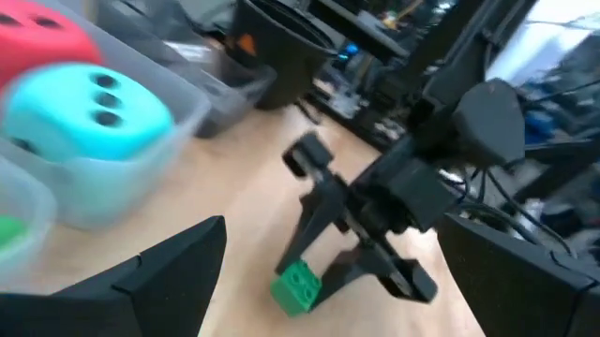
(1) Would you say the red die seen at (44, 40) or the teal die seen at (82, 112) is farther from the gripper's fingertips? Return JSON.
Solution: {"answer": "red die"}
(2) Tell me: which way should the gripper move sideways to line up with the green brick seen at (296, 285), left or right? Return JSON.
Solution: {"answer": "left"}
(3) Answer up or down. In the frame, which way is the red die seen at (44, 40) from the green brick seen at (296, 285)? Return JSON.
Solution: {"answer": "up"}
